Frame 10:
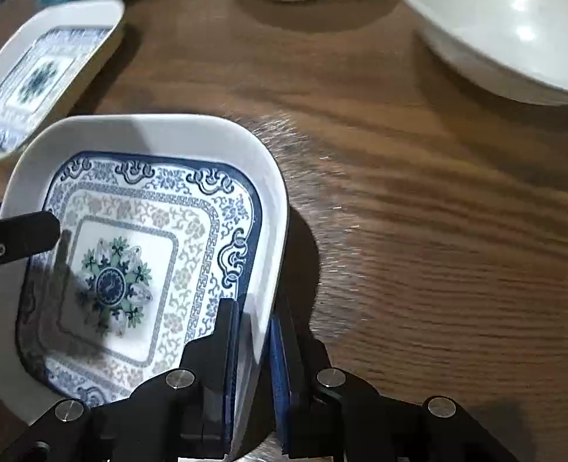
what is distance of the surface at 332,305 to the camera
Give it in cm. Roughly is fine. 14 cm
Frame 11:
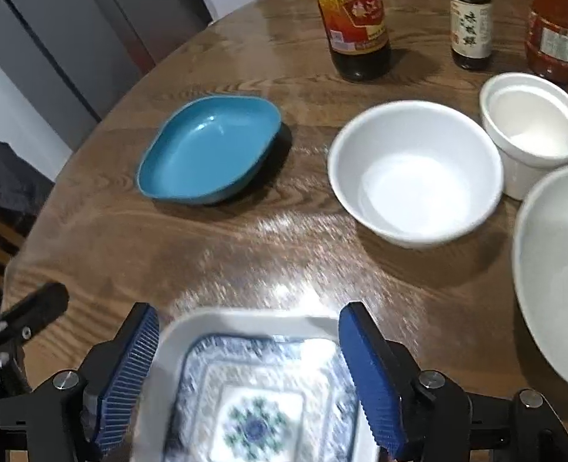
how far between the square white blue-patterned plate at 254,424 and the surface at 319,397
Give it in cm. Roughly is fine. 4 cm
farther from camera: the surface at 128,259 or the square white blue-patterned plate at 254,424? The surface at 128,259
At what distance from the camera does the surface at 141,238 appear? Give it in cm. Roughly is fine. 32 cm
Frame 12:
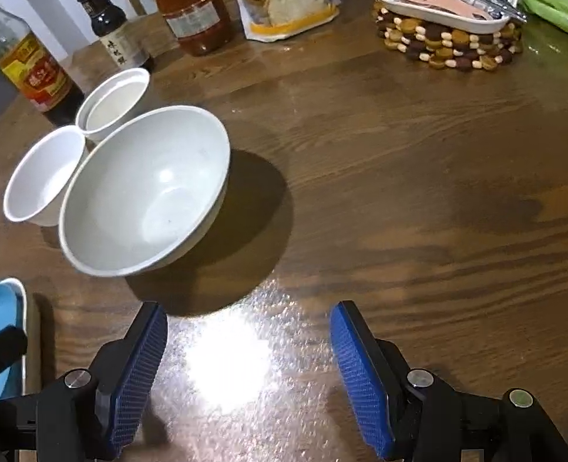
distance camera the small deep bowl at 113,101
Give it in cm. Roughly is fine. 32 cm
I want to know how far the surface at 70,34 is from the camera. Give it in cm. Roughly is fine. 116 cm
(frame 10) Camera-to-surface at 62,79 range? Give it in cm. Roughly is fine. 21 cm
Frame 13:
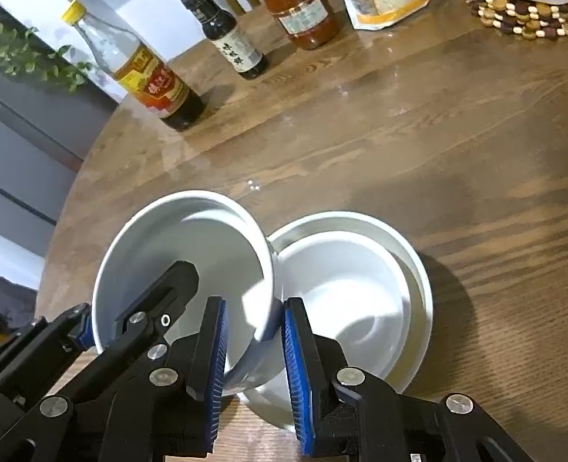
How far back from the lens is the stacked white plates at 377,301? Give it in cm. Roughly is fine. 24 cm
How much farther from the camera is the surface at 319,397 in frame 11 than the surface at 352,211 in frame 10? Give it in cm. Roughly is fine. 5 cm
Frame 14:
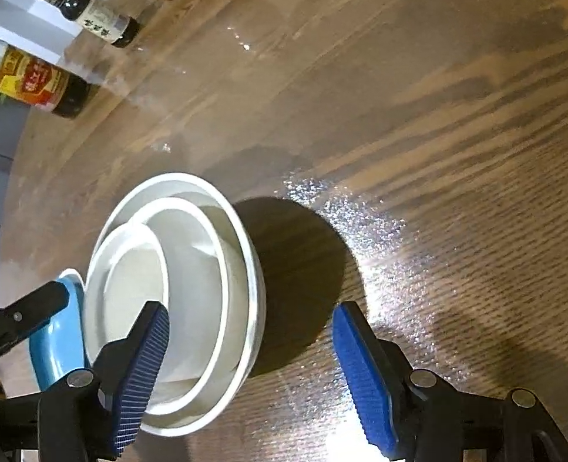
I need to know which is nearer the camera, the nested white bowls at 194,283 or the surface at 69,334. The nested white bowls at 194,283
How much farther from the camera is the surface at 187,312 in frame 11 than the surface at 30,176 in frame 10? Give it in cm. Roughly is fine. 11 cm
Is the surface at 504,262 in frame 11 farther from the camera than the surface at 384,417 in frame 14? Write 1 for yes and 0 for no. 1
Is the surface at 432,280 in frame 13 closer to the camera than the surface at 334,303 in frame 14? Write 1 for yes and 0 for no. 0
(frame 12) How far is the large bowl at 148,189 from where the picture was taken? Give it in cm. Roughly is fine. 28 cm
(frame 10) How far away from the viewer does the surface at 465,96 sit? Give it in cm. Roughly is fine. 17 cm
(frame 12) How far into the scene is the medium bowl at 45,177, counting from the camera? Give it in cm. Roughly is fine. 34 cm
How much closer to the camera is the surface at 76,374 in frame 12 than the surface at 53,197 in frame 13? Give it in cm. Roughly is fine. 125 cm
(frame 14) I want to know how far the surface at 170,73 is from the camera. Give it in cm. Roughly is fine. 32 cm
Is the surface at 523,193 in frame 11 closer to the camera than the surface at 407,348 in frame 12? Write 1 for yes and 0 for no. 0
